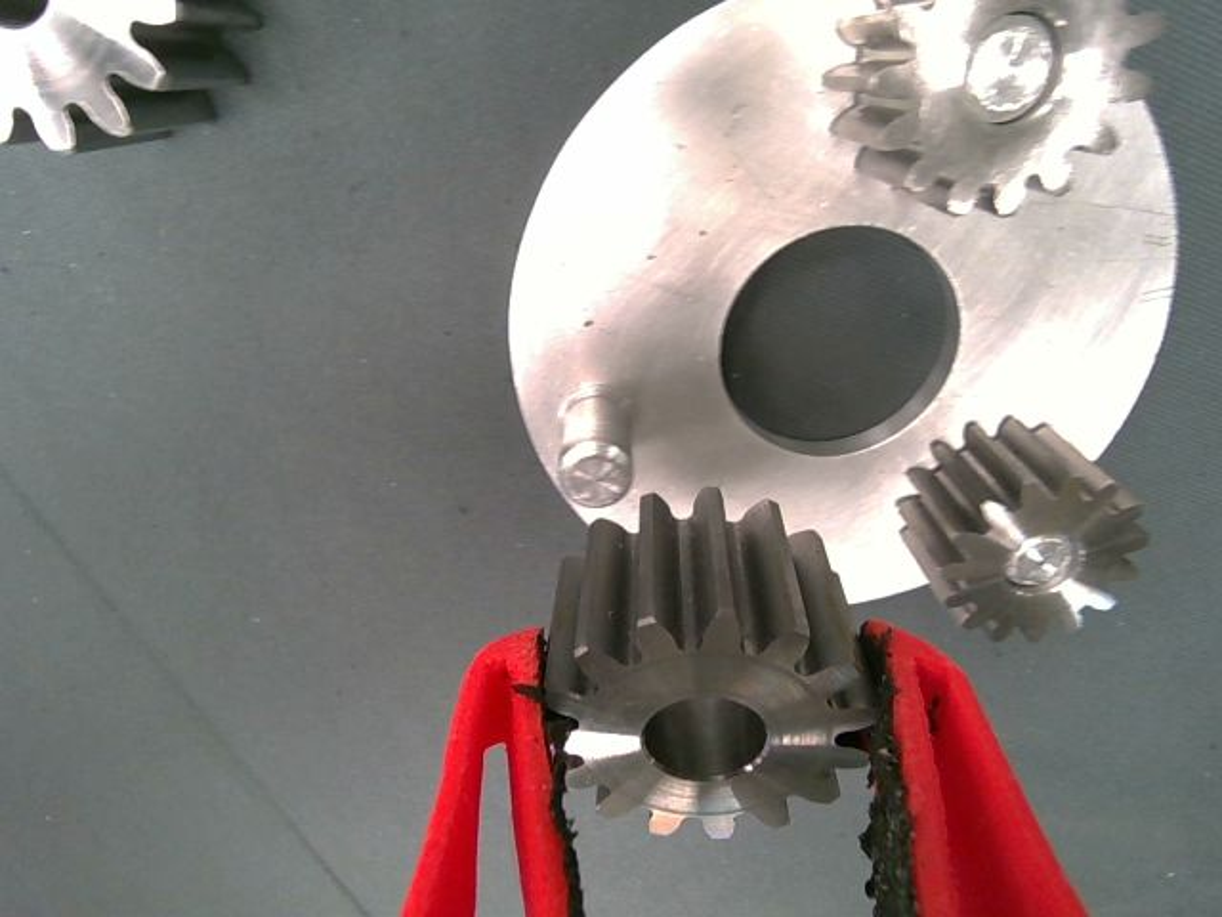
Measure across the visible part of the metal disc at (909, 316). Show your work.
Real size ~ 13.4 cm
Endpoints: (539, 201), (1141, 388)
Size in the image = sqrt((1141 - 539)**2 + (388 - 201)**2) = 630 px
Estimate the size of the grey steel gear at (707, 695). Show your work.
Real size ~ 4.2 cm
Endpoints: (657, 498), (738, 814)
Size in the image = sqrt((738 - 657)**2 + (814 - 498)**2) = 326 px
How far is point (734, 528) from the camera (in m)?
0.098
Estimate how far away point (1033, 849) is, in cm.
6.5
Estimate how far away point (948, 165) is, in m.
0.113
